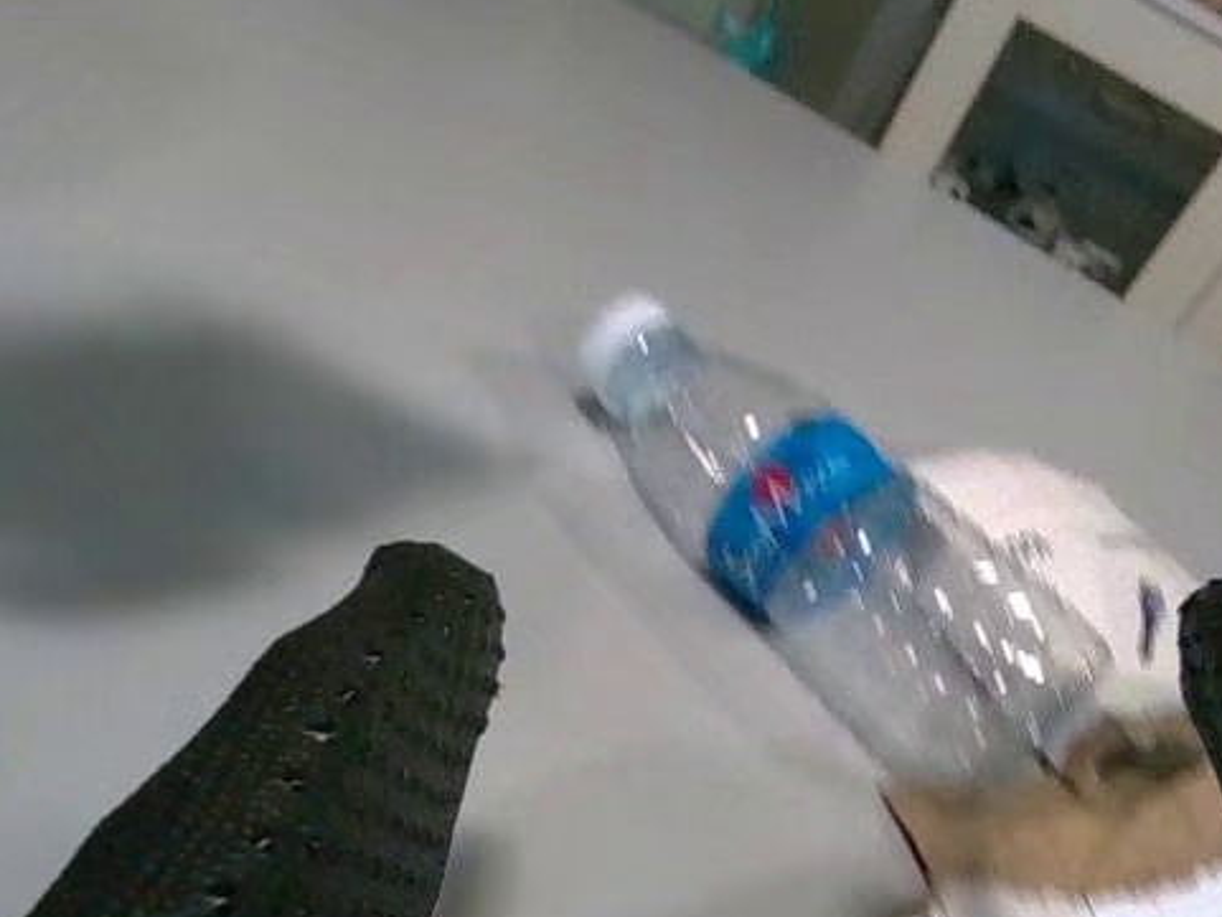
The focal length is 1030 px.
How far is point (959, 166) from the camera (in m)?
1.027
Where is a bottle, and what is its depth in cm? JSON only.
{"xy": [953, 661], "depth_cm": 22.6}
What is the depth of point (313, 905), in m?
0.065
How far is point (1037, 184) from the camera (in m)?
1.010
